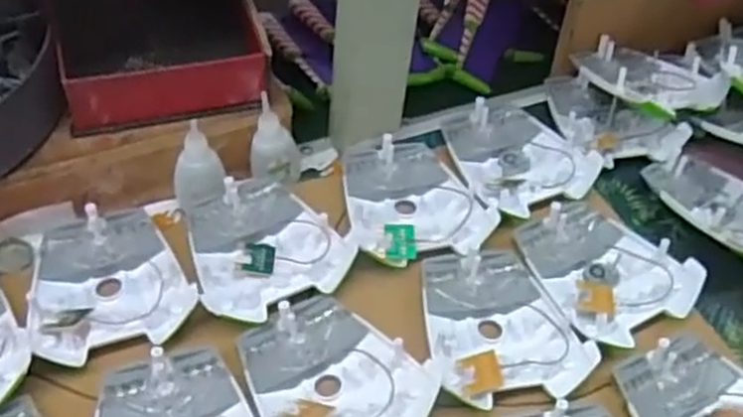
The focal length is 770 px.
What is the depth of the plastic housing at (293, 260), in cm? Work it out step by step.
Edges: (190, 247), (358, 247)
Physical span ≈ 11.2 cm
Span in pixels = 358 - 190 = 168 px
Distance from the camera = focal length × physical span / span in pixels = 770 × 11.2 / 168 = 51.3 cm
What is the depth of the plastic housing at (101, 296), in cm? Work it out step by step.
Edges: (27, 293), (198, 293)
Physical span ≈ 11.0 cm
Span in pixels = 198 - 27 = 171 px
Distance from the camera = focal length × physical span / span in pixels = 770 × 11.0 / 171 = 49.5 cm
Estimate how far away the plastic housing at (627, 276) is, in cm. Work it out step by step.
Edges: (514, 231), (690, 311)
Physical span ≈ 13.1 cm
Span in pixels = √((690 - 514)² + (311 - 231)²) = 193 px
Distance from the camera = focal length × physical span / span in pixels = 770 × 13.1 / 193 = 52.3 cm
